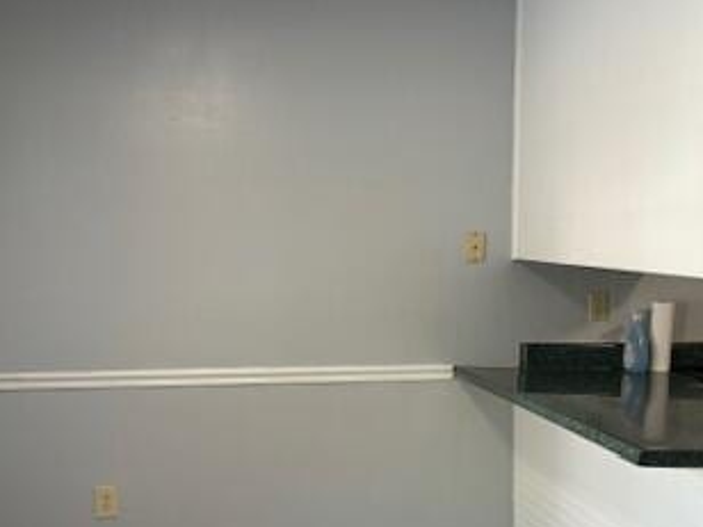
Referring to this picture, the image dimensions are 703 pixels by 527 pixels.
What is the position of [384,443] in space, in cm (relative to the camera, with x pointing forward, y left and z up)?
(403, -13, -72)

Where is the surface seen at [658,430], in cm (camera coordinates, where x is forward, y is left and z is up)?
(272, -82, -45)

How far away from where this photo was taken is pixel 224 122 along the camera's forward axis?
3913 mm

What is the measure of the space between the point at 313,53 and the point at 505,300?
3.97 feet

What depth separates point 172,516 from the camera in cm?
390

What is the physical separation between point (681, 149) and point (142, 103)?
1992 millimetres

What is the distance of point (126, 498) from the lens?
3872 mm

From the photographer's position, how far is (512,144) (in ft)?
13.4

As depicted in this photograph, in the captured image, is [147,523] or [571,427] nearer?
[571,427]

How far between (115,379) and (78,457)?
0.33m

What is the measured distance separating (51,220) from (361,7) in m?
1.41

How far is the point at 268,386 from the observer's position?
3.95 meters

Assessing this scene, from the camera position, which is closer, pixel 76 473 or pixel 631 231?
pixel 631 231

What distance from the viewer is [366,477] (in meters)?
4.02

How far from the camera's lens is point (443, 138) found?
4.05m

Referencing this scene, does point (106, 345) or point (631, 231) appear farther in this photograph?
point (106, 345)

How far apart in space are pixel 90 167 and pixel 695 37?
217cm

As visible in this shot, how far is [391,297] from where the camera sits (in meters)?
4.03

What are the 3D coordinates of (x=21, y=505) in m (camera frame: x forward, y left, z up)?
(3.81, 1.25, -0.92)

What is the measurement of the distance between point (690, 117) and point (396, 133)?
146 centimetres

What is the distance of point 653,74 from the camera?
9.74 ft
